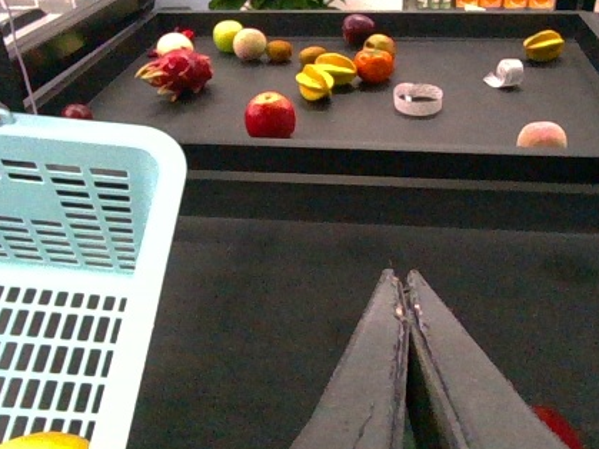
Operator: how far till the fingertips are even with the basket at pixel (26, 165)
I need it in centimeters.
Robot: 28.7 cm.
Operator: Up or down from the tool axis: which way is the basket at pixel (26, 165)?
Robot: Down.
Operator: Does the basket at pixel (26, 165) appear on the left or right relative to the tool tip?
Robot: Left.
